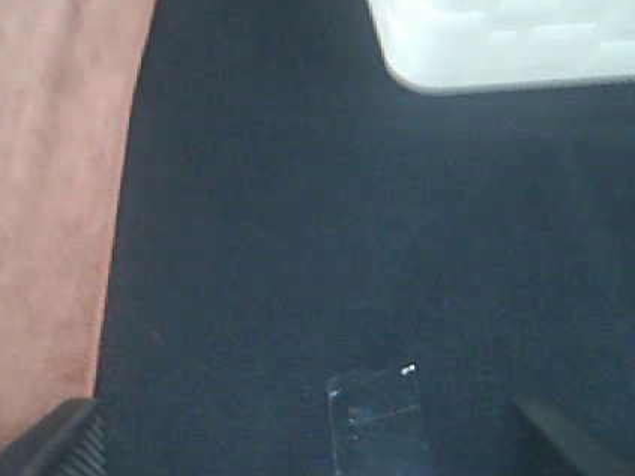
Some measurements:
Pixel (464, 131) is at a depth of 17.9 in.
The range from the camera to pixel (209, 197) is 16.0 in.
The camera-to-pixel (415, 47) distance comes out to 17.8 in.
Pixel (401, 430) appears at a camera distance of 13.5 in.
